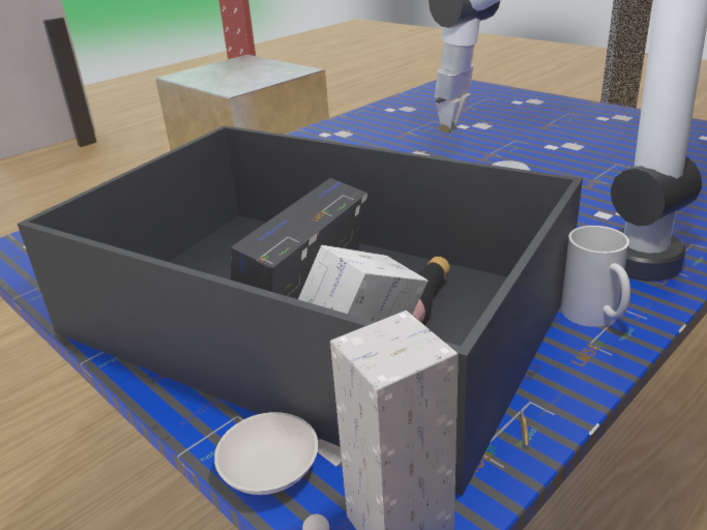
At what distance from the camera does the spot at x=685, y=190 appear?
The depth is 34.5 in.
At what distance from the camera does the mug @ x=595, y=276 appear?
It's roughly 31.7 in from the lens.
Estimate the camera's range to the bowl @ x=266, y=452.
It's about 27.0 in away.
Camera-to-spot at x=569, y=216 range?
Close to 31.9 in.
